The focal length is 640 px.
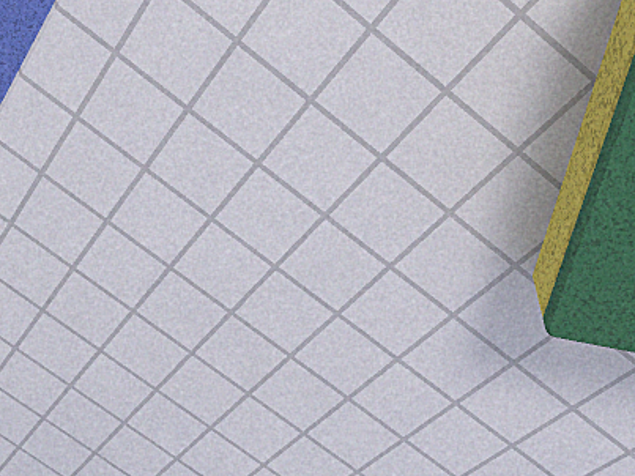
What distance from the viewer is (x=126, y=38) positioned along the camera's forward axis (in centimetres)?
18.5

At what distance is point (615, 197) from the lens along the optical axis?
0.519ft

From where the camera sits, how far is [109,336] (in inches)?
9.81

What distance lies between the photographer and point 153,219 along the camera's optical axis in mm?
218

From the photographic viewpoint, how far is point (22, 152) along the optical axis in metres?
0.21

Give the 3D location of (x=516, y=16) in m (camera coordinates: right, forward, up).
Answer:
(0.052, 0.166, 0.058)

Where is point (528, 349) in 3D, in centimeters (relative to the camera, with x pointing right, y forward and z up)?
(7.0, 22.0, -3.7)

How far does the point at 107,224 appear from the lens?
22.2 cm

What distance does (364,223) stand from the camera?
20.5cm

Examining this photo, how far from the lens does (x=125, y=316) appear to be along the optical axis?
0.24 metres

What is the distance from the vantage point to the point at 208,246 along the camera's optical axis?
22.0cm

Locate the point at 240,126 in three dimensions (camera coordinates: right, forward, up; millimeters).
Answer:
(-24, 195, 34)
